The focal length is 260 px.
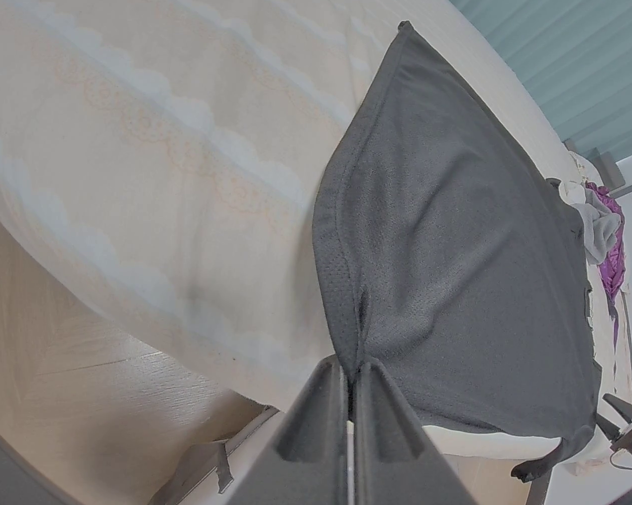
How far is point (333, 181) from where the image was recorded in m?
0.141

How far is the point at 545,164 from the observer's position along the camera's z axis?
1.531 ft

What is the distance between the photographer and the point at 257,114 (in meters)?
0.133

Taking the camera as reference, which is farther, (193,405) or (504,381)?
(193,405)

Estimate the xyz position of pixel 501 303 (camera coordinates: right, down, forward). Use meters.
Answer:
(0.168, 0.051, 0.204)

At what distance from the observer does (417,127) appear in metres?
0.204

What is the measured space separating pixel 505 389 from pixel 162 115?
318mm

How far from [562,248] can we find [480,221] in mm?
278

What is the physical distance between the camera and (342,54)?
186 mm

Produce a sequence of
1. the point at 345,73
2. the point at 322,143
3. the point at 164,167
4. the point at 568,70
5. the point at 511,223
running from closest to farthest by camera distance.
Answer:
1. the point at 164,167
2. the point at 322,143
3. the point at 345,73
4. the point at 511,223
5. the point at 568,70

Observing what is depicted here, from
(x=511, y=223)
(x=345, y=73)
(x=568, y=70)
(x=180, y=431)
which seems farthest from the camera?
(x=568, y=70)

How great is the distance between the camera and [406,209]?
0.553ft

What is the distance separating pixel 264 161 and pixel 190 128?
0.131ft

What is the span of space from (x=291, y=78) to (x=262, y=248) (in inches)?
4.63

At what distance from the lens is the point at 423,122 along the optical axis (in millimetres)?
211

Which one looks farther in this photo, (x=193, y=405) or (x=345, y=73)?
(x=193, y=405)

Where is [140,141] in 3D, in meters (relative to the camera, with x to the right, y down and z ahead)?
(-0.081, -0.048, 0.101)

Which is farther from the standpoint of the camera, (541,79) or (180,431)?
(541,79)

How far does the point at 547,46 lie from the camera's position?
2.692 ft

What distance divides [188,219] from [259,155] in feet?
0.159

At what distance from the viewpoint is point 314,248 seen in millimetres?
120

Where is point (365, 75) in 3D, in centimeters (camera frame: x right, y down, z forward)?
(3.9, -15.3, 19.2)

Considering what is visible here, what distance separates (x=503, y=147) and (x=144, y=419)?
0.732 meters
